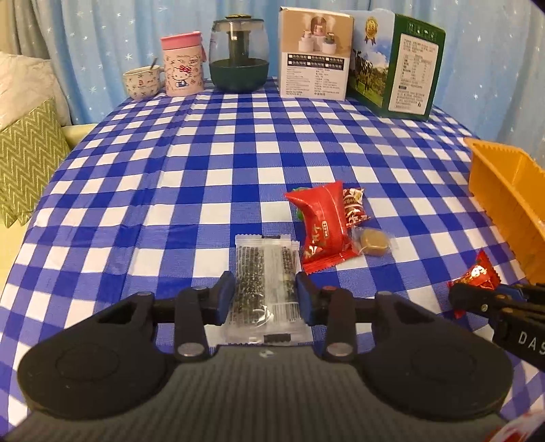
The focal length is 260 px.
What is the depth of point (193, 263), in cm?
19.7
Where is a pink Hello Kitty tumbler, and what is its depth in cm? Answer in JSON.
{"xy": [184, 54], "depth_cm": 42.6}
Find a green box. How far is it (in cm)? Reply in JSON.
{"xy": [396, 55], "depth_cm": 32.9}
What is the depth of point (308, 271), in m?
0.194
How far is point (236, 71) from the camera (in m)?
0.448
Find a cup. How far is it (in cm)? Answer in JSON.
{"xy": [142, 83], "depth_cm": 45.6}
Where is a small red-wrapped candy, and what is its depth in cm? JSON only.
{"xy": [328, 246], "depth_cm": 19.2}
